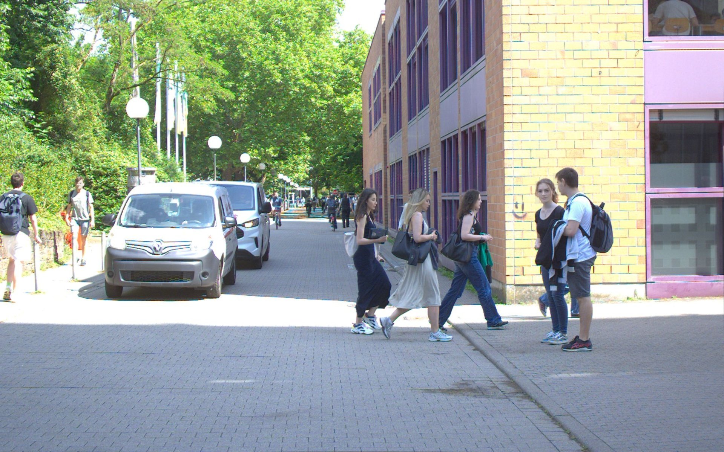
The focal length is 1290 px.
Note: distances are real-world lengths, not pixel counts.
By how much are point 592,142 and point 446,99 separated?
11.3 meters

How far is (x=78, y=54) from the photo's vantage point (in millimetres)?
48732

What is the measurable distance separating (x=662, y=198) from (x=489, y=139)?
385cm

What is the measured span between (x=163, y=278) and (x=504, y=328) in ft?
20.8

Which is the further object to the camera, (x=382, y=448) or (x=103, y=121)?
(x=103, y=121)

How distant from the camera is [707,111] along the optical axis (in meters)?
18.3

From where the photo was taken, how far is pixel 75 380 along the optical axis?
10.8m

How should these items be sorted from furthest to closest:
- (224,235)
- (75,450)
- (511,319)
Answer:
(224,235), (511,319), (75,450)

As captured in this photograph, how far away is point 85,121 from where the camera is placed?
51598 millimetres

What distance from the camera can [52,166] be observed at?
98.3ft

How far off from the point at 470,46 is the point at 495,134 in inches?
253

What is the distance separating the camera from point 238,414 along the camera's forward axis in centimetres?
913

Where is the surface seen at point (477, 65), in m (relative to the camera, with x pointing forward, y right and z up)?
(23.82, 2.17, 2.85)

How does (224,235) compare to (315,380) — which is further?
(224,235)

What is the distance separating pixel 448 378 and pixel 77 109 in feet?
140

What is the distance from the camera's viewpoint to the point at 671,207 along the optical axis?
18.4 metres

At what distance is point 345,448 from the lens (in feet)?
26.0

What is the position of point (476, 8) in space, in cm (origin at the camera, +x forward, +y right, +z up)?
(2378, 215, 390)

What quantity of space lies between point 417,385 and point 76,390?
279cm

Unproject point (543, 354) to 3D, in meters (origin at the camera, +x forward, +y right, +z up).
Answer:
(12.76, 1.82, -1.31)

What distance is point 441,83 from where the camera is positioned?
3463 centimetres

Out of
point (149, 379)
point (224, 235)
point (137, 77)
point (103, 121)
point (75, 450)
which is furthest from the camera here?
point (137, 77)

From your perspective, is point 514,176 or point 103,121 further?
point 103,121
